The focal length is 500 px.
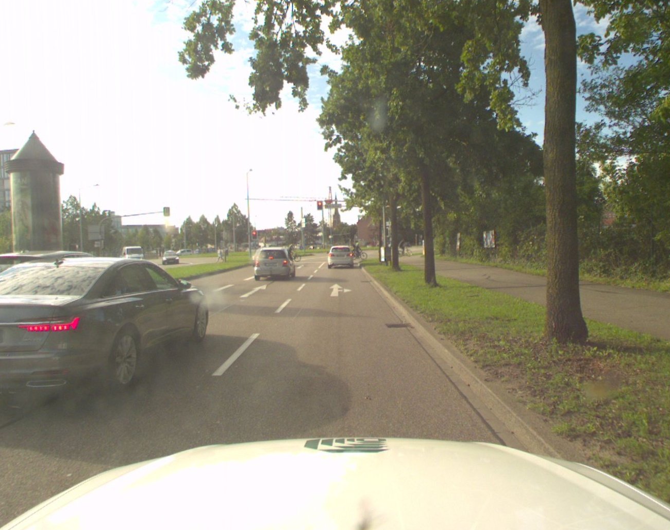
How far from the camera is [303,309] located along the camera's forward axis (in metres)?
12.6

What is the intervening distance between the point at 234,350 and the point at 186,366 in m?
1.05

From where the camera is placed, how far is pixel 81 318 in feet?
15.3

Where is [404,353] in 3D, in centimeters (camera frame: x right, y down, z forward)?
(101, 126, 726)

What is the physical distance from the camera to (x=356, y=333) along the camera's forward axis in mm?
8977

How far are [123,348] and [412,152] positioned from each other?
38.3 feet

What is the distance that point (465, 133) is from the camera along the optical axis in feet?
46.0

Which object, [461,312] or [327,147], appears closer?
[461,312]

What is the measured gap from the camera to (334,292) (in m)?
17.3

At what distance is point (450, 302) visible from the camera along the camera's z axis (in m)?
12.2

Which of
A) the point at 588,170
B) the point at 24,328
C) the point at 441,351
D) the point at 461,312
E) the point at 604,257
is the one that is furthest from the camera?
the point at 588,170

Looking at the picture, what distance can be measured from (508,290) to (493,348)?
28.0 feet

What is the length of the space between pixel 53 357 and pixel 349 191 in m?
31.4

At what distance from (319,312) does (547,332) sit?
631cm

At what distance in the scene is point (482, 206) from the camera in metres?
27.6

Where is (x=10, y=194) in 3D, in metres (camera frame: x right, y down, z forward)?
(-10.44, -2.22, 16.07)

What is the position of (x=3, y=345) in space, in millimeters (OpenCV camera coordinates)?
(-2792, 668, 4253)

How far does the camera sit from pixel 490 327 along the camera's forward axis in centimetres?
821

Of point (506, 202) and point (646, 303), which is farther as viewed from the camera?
point (506, 202)

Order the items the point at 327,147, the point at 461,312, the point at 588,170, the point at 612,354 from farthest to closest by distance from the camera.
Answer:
the point at 327,147 → the point at 588,170 → the point at 461,312 → the point at 612,354

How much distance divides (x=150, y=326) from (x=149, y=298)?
0.35m

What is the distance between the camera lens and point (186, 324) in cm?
787

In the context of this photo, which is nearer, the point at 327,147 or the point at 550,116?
the point at 550,116
